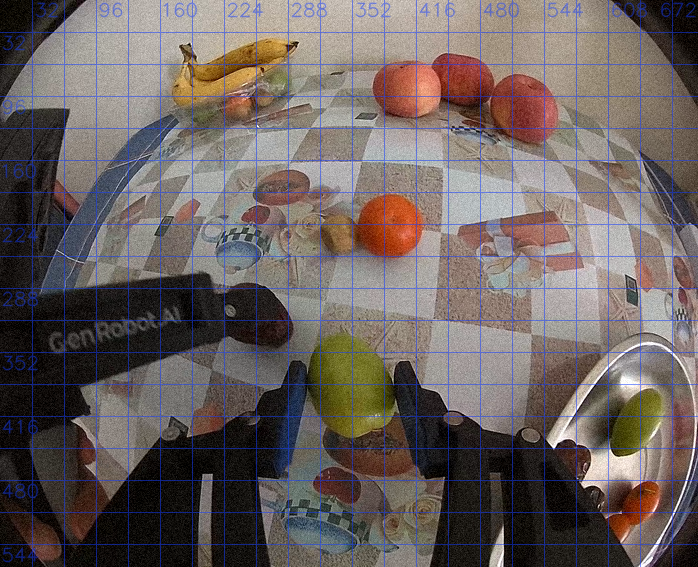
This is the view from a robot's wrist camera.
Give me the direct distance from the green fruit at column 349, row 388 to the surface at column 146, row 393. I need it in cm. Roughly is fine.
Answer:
~17 cm.
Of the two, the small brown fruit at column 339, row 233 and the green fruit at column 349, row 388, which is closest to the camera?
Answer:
The green fruit.
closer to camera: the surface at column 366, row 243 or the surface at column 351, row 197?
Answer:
The surface at column 366, row 243.
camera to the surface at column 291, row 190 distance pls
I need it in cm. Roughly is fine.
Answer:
~20 cm.
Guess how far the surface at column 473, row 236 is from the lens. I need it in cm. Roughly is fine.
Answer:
~16 cm.
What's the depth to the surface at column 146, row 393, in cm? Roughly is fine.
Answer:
~16 cm.
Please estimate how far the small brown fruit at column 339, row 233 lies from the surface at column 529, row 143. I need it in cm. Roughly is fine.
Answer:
~23 cm.
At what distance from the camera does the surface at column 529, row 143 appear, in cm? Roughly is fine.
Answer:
~20 cm.
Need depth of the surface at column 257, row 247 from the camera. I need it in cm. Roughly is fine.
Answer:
~19 cm.
